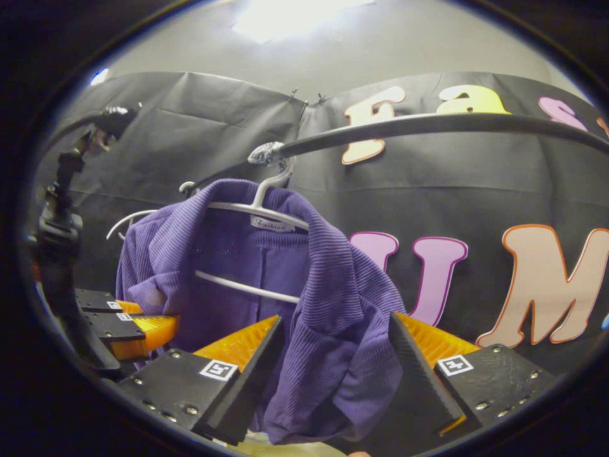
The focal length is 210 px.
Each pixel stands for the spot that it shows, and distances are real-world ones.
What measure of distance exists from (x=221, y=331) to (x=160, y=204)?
0.58m

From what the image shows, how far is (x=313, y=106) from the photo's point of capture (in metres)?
0.90

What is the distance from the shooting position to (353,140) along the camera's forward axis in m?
0.16

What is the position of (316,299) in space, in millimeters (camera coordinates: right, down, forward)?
(10, 76, 182)

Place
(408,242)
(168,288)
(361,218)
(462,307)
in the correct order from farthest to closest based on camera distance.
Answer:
(361,218) → (408,242) → (462,307) → (168,288)

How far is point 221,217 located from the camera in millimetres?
224

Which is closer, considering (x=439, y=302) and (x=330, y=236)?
(x=330, y=236)

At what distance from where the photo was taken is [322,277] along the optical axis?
185mm

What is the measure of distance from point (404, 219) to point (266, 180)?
0.35m

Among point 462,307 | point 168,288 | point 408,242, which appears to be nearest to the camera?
point 168,288

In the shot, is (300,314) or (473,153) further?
(473,153)

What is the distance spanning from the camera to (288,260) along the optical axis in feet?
0.74

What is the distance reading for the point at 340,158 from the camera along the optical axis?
25.54 inches

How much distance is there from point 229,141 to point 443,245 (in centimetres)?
79.6

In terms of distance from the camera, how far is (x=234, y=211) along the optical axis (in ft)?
0.75

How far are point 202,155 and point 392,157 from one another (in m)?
0.64

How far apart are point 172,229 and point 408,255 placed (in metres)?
0.45

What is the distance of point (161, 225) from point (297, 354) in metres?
0.23

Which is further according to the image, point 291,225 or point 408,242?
point 408,242

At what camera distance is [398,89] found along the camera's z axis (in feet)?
1.63

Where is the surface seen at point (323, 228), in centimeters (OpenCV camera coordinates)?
(1.8, 0.0, 19.4)

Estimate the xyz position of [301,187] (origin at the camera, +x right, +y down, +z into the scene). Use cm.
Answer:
(-1.3, -16.9, 72.7)

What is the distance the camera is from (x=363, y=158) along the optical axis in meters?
0.57
